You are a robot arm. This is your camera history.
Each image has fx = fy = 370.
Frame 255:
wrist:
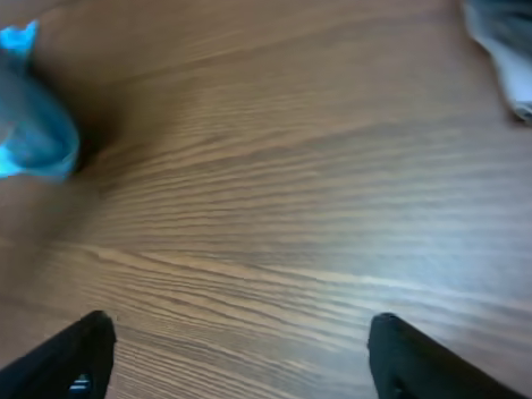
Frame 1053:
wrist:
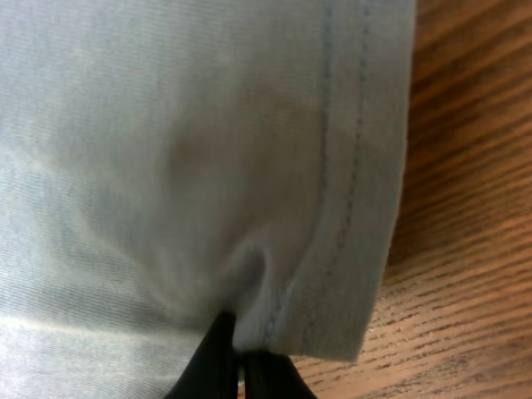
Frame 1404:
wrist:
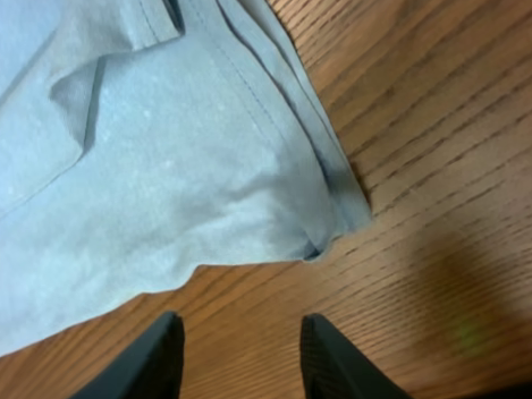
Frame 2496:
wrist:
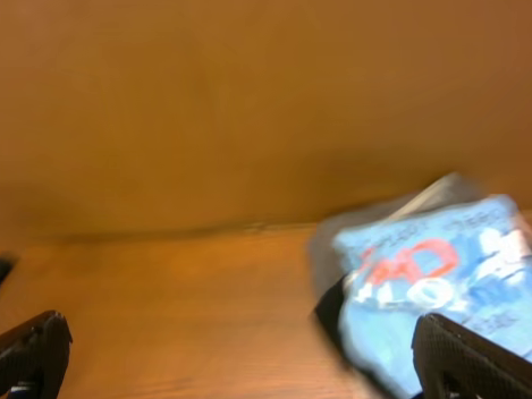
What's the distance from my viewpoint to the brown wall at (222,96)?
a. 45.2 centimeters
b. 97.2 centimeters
a
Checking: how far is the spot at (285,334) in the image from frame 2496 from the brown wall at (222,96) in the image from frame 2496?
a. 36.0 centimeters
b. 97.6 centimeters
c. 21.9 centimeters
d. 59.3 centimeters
a
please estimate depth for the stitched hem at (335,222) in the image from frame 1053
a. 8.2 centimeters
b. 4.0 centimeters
a
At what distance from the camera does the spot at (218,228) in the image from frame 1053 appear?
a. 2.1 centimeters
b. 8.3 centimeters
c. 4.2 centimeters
b
